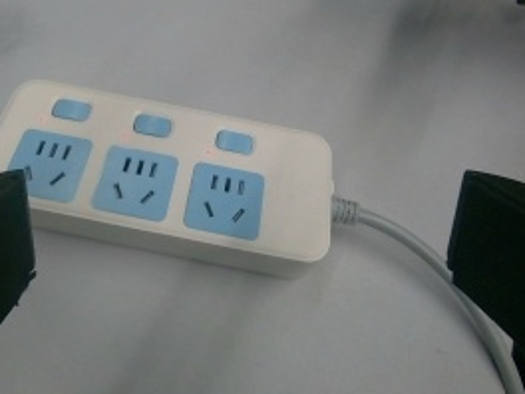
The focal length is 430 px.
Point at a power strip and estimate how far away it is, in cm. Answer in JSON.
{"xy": [162, 178], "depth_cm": 20.3}
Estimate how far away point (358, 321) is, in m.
0.21
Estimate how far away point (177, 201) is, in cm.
19.7
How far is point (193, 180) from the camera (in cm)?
20.3
